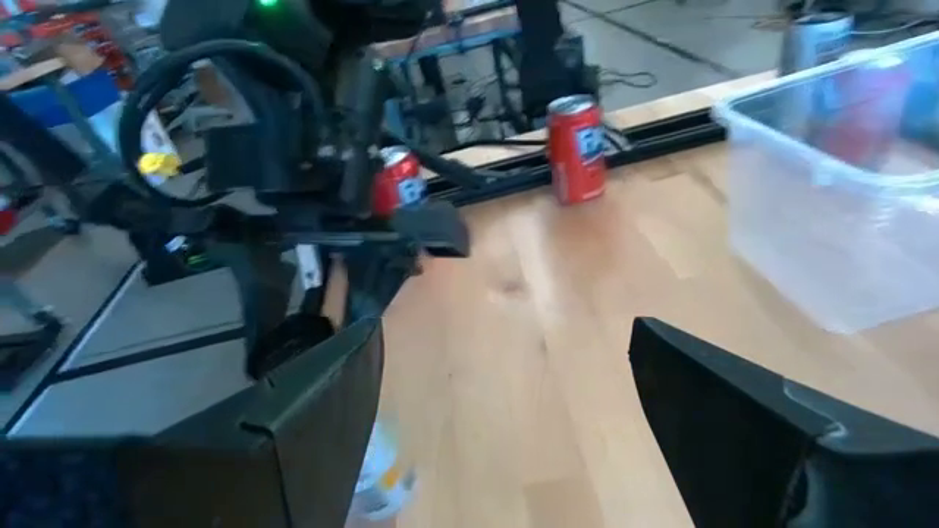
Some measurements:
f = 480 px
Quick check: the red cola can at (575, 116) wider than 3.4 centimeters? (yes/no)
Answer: Yes.
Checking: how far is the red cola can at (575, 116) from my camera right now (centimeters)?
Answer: The camera is 56.9 centimeters from the red cola can at (575, 116).
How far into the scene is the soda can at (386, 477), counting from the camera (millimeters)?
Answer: Approximately 334 millimeters.
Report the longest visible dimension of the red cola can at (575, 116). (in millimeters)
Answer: That's around 130 millimeters.
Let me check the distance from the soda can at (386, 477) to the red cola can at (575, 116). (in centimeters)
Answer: Roughly 44.5 centimeters in a straight line.
